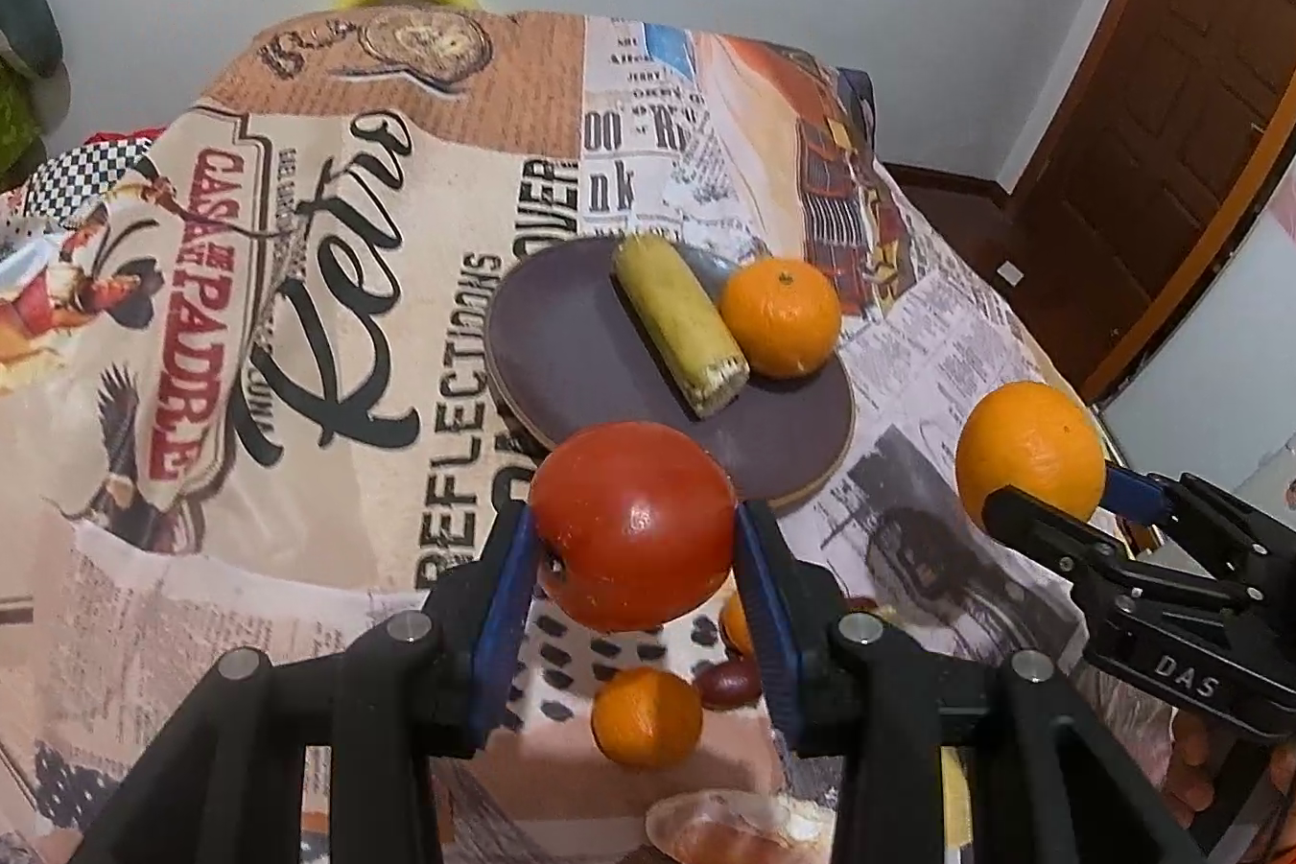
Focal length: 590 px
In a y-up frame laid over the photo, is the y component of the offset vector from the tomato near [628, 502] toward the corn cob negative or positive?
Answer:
positive
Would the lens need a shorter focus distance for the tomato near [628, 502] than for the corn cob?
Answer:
yes
